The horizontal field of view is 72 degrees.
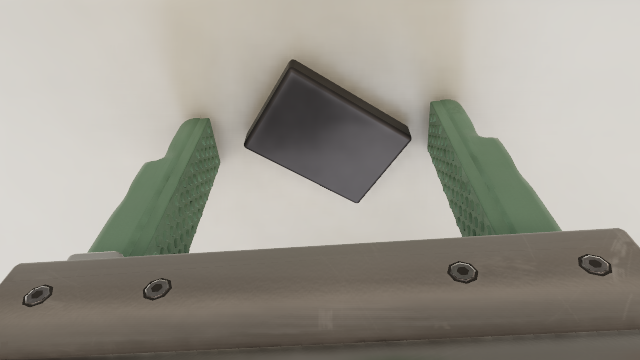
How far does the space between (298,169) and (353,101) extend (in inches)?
1.28

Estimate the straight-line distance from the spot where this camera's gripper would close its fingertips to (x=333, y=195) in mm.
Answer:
30

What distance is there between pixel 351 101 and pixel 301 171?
0.032 metres

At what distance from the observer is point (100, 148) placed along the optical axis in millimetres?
167

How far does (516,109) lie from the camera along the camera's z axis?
0.517 ft

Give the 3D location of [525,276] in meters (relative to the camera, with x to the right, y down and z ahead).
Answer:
(0.032, 0.015, 0.069)

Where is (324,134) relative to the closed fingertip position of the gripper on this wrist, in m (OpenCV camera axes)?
(0.001, 0.002, -0.011)

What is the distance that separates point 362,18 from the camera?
14.0 centimetres

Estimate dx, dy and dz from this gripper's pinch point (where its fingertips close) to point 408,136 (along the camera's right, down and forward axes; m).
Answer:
(0.031, 0.002, -0.010)

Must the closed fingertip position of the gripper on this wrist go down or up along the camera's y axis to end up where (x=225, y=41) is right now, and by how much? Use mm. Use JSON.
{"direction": "up", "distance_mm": 28}

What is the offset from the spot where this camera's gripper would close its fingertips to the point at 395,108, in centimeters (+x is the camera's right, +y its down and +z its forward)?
(2.7, -0.8, -0.5)

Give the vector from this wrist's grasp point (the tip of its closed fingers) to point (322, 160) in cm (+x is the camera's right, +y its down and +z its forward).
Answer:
(0.1, 1.0, -0.5)

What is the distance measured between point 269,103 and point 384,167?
4.8 centimetres

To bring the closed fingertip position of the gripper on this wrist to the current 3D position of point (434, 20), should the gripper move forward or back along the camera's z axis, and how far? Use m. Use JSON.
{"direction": "back", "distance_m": 0.023}

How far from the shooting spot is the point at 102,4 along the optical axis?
13.7cm

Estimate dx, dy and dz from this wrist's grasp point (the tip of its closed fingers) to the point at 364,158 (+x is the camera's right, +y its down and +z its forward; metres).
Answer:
(0.016, 0.010, -0.005)

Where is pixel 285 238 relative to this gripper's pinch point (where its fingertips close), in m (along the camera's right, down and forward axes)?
(-0.016, 0.043, 0.030)

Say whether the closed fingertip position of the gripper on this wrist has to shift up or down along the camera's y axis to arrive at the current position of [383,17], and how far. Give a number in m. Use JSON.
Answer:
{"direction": "up", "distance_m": 0.034}

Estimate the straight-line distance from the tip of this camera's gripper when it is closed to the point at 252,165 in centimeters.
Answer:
3.0

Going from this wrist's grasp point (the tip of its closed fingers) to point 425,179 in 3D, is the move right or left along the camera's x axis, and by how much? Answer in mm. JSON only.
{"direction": "right", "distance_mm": 42}
